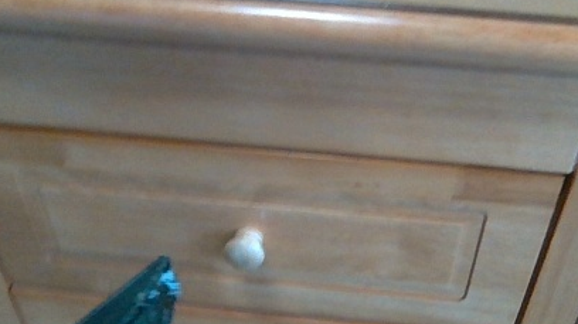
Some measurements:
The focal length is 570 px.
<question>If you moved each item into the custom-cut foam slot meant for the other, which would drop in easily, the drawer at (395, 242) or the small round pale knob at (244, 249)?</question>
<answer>the small round pale knob</answer>
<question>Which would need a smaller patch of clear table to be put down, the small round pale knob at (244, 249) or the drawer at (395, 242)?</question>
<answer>the small round pale knob</answer>
